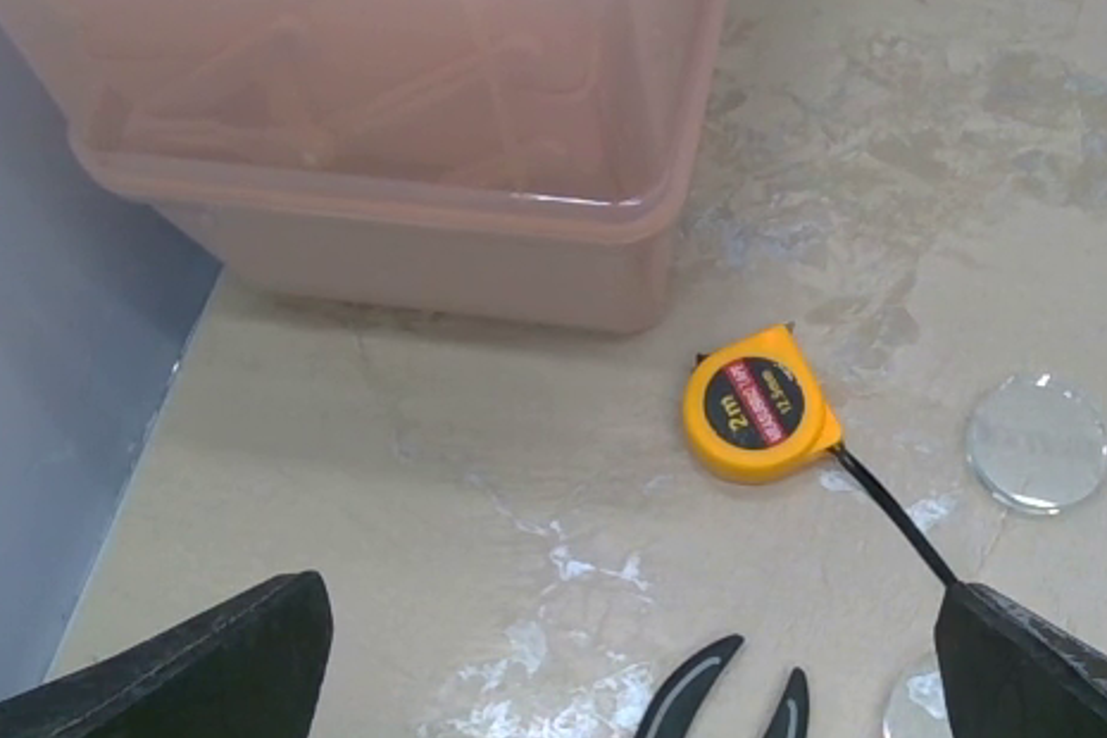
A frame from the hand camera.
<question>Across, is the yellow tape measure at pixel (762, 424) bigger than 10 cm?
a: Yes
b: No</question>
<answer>b: No</answer>
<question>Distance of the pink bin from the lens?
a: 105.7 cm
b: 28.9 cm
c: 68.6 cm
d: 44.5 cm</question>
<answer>b: 28.9 cm</answer>
